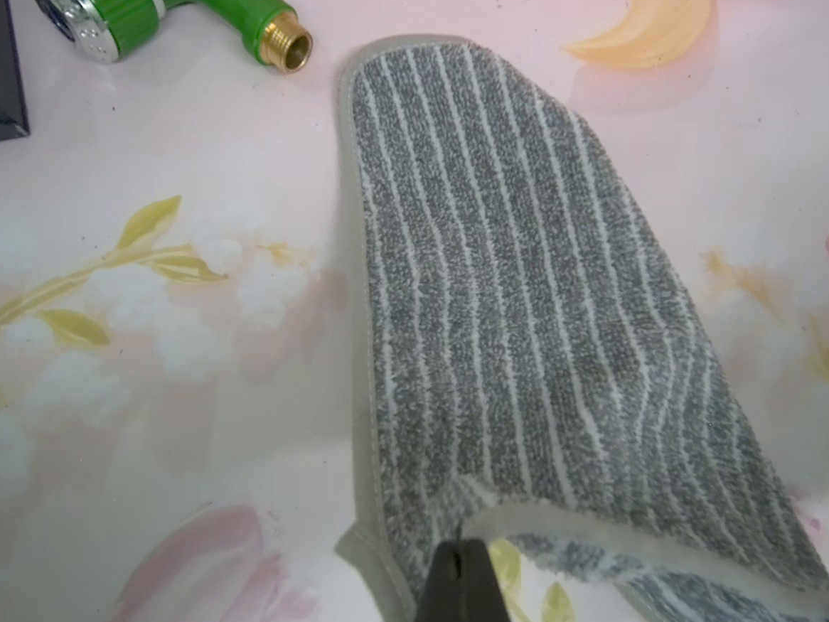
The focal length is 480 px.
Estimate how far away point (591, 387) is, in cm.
20.6
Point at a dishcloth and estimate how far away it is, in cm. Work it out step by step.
Position in the image: (581, 398)
Endpoints: (356, 490), (692, 305)
Size in the image = √((692 − 356)² + (490 − 305)²) = 384 px
Real size ≈ 16.9 cm
Distance = focal length × real size / size in the image = 480 × 16.9 / 384 = 21.1 cm
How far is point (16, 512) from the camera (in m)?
0.17
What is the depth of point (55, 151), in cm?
20.0
